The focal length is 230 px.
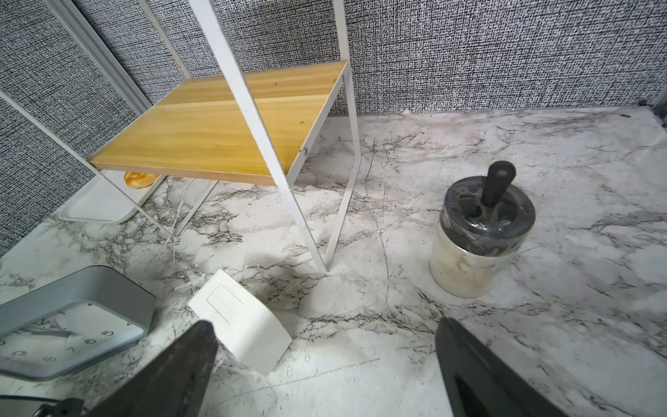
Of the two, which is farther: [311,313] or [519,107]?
[519,107]

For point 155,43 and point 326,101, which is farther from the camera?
point 155,43

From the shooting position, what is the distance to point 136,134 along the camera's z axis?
1.002 feet

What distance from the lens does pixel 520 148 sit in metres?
0.357

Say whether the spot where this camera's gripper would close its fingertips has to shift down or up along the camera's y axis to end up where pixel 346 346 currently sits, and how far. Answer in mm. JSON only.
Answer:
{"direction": "down", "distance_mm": 93}

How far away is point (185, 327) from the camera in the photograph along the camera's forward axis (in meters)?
0.309

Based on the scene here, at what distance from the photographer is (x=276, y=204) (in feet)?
1.332

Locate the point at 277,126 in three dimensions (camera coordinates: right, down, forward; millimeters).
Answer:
(-49, -72, 238)

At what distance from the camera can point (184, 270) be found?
0.365m

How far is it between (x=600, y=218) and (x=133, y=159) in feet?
1.773

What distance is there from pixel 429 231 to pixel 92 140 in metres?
0.922

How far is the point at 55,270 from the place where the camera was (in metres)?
0.433

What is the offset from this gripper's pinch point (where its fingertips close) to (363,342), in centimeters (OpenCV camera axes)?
(4.0, 8.8, 15.3)

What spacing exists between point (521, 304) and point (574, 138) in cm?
27.4

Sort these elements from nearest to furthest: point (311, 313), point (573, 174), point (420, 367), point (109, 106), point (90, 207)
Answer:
point (420, 367), point (311, 313), point (573, 174), point (90, 207), point (109, 106)

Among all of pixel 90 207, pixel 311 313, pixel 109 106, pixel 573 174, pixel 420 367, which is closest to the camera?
pixel 420 367

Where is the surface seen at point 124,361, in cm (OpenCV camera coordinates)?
(-25.8, 19.1, 30.0)

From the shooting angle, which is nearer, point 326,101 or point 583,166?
point 326,101

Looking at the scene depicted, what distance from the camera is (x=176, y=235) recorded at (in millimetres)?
416

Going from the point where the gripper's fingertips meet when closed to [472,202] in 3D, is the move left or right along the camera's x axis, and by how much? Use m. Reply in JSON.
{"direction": "right", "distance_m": 0.120}

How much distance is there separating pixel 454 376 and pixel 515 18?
19.50 inches

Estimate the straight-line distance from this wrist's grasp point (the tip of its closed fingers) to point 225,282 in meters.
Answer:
0.168

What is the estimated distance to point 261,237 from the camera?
0.370m

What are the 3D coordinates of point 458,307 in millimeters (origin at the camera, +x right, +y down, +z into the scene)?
(141, 104, 247)

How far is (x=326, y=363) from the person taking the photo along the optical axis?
0.801ft

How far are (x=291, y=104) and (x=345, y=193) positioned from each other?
0.167 m

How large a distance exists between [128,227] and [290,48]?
478 mm
